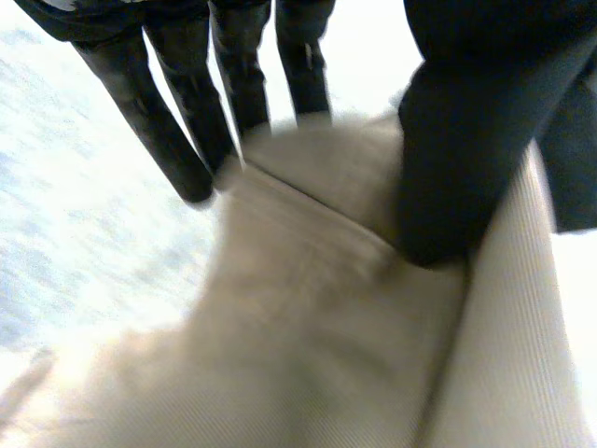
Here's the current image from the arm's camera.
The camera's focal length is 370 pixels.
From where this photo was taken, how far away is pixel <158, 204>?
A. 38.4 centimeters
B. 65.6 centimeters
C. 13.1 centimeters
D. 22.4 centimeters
B. 65.6 centimeters
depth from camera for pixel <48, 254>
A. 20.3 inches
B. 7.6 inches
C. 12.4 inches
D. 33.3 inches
A. 20.3 inches
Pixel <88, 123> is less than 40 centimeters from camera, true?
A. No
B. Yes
A. No
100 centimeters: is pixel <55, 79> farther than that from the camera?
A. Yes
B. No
B. No
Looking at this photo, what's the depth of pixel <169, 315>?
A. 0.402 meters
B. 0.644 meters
B. 0.644 meters
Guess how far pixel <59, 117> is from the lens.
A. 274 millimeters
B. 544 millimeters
B. 544 millimeters
